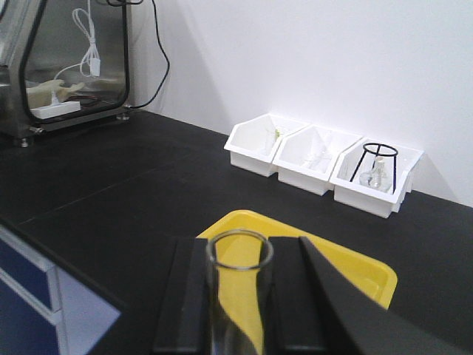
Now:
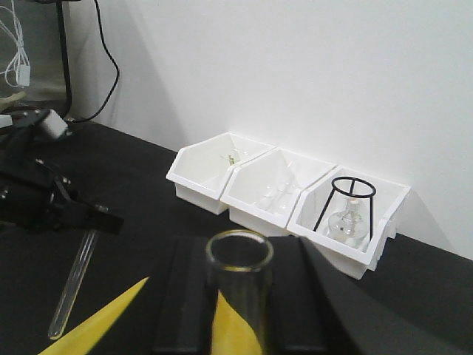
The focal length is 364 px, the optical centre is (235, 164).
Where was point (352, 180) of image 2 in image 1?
[378, 145]
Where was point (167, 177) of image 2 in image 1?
[225, 147]
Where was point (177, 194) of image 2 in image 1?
[232, 163]
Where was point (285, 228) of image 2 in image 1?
[328, 180]
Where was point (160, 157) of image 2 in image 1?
[206, 136]
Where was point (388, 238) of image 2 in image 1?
[406, 192]
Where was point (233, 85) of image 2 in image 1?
[274, 74]
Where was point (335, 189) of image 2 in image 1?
[366, 151]
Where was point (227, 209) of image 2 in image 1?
[276, 172]
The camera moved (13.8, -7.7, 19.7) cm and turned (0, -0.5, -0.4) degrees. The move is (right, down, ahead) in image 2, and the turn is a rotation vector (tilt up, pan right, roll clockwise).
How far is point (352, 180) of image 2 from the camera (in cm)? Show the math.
In image 1: (378, 145)
Lens distortion: small
Corrected for the turn = (378, 145) rotated by (0, 0.5, 0.4) degrees = (382, 146)
Parallax in y = 146 - 180 = -34 px
Pixels from centre = 146 - 164 = -18 px
Depth = (focal length · move down - pixels from centre · move ahead) / parallax = (364 · (-7.7) - (-18) · 19.7) / (-34) = (-2802.8 - (-354.6)) / (-34) = -2448.2 / (-34) = 72.0 cm
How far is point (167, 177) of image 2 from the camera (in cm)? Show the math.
In image 1: (225, 147)
Lens distortion: small
Corrected for the turn = (225, 147) rotated by (0, 0.5, 0.4) degrees = (228, 147)
Parallax in x = 228 - 167 = 61 px
Pixels from centre = 228 - 235 = -7 px
Depth = (focal length · move right - pixels from centre · move ahead) / parallax = (364 · 13.8 - (-7) · 19.7) / 61 = (5023.2 - (-137.9)) / 61 = 5161.1 / 61 = 84.6 cm
